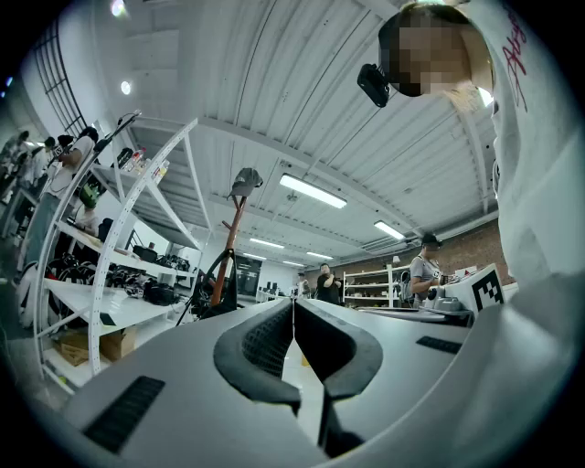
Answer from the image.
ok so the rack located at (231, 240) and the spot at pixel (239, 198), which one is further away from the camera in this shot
the spot at pixel (239, 198)
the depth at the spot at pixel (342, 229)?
392.7 cm
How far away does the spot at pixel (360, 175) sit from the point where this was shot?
210.6 cm
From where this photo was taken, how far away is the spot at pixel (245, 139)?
155.4 cm
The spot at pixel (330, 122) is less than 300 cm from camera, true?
yes
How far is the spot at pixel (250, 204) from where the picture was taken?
334.4 cm
